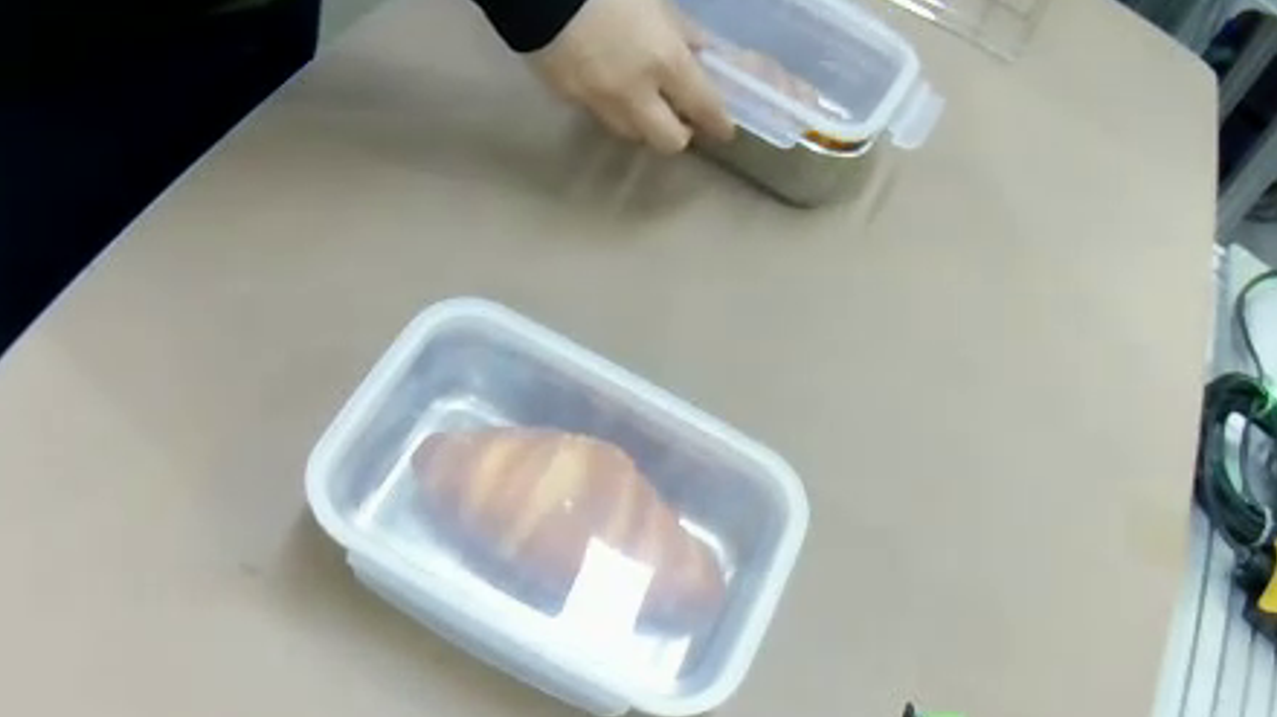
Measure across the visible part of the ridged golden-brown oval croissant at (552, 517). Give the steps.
Physical size ≈ 12.8 cm
Opposite edges: (421, 495), (704, 543)
Size in the image = √((704 - 421)² + (543 - 495)²) = 287 px
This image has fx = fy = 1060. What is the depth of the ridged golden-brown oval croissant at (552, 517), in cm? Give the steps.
Distance from the camera = focal length × physical size / size in the image = 1060 × 12.8 / 287 = 47.3 cm
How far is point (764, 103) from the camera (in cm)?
57.8
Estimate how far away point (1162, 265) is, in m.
0.685
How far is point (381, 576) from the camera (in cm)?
41.4
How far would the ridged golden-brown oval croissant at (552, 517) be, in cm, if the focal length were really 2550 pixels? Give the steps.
Distance from the camera = focal length × physical size / size in the image = 2550 × 12.8 / 287 = 113.7 cm
